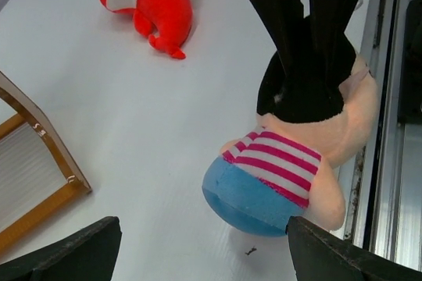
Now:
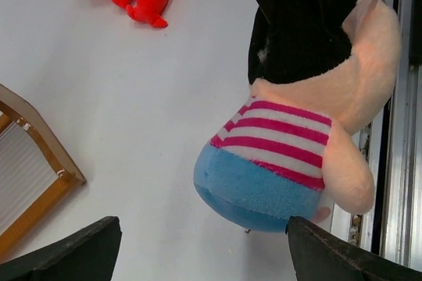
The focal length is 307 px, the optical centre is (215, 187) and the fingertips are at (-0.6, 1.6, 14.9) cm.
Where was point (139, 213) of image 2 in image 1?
[142, 227]
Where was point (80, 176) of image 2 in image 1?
[87, 185]
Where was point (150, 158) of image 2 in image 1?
[158, 175]
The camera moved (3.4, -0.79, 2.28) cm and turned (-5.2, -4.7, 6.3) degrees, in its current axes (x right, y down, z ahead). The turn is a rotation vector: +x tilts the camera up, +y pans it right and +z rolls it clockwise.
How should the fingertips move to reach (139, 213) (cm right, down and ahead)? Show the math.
In image 1: (142, 227)
Lens distortion: small
With the camera's turn undone = (142, 227) rotated by (5.2, 4.7, -6.3) degrees = (172, 205)
Parallax in x = 172 - 139 = 33 px
Pixels from centre = 172 - 215 = -43 px
Depth = (focal length * move right - pixels from centre * move ahead) / parallax = (307 * 3.4 - (-43) * 2.28) / 33 = (1043.8 - (-98.04)) / 33 = 1141.84 / 33 = 34.6 cm
Right of the camera = (x - centre x) * depth / focal length = (139 - 215) * 34.6 / 307 = -8.6 cm
Down from the camera = (y - centre y) * depth / focal length = (213 - 187) * 34.6 / 307 = 2.9 cm
Offset = (right, down, depth) - fingertips = (-8.6, 2.9, 34.6) - (-0.6, 1.6, 14.9) = (-8.0, 1.3, 19.7) cm
Between the fingers? no
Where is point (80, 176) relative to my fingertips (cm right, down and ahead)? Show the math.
In image 1: (87, 185)
Lens distortion: small
With the camera's turn undone = (87, 185) rotated by (5.2, 4.7, -6.3) degrees = (114, 170)
Parallax in x = 114 - 80 = 34 px
Pixels from centre = 114 - 215 = -101 px
Depth = (focal length * move right - pixels from centre * move ahead) / parallax = (307 * 3.4 - (-101) * 2.28) / 34 = (1043.8 - (-230.28)) / 34 = 1274.08 / 34 = 37.5 cm
Right of the camera ~ -16.6 cm
Down from the camera ~ -1.4 cm
Offset = (right, down, depth) - fingertips = (-16.6, -1.4, 37.5) - (-0.6, 1.6, 14.9) = (-16.0, -3.0, 22.6) cm
Between the fingers? no
